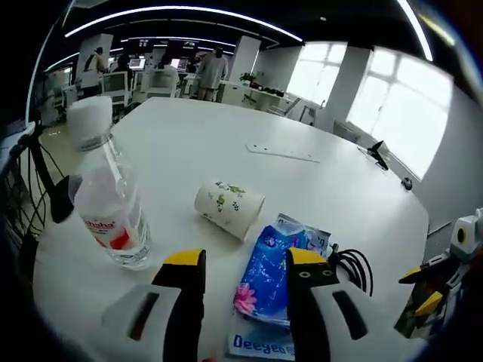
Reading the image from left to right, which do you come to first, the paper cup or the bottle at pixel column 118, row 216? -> The bottle
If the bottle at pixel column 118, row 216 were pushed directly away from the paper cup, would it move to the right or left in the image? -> Left
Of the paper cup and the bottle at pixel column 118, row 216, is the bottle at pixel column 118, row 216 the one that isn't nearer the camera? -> No
